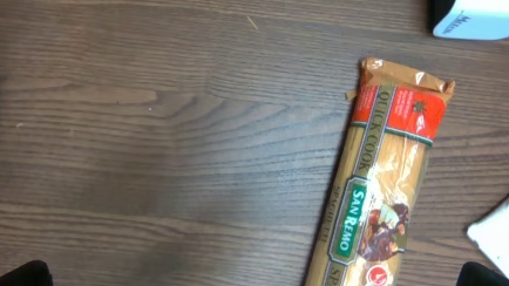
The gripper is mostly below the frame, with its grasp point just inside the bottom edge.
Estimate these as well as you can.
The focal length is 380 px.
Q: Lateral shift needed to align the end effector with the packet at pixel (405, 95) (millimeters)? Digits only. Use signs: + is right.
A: +147
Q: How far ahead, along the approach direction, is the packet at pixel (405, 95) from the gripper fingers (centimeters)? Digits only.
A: 27.4
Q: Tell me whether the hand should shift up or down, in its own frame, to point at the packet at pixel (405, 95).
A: down
